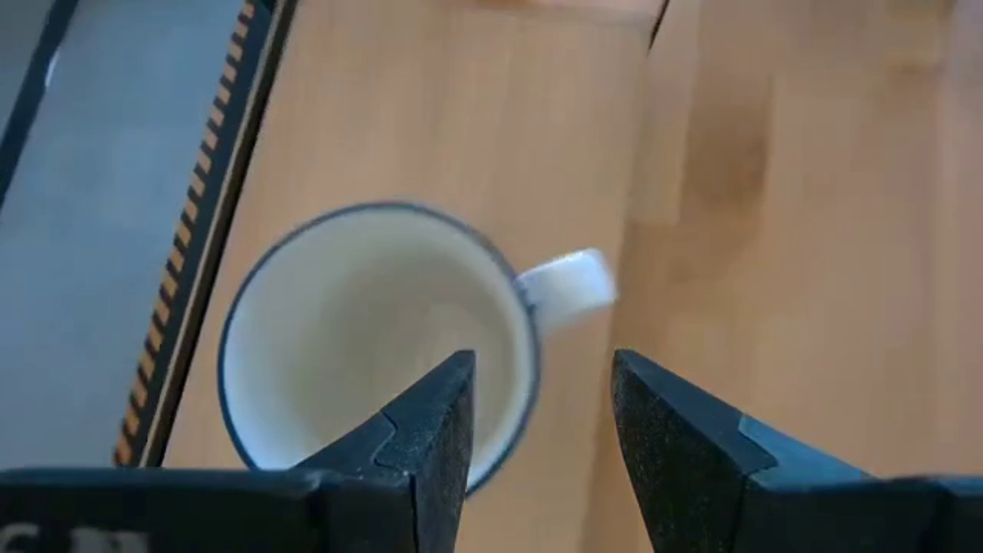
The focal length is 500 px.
- Robot, how far forward along the tool axis is the white handle at x=572, y=289 from your fingertips in centimetres?
- Approx. 3.5 cm
- Relative to the gripper's current aim, how far over and up or down is the white handle at x=572, y=289 in centimetres?
- 1.1 cm to the right and 0.5 cm up
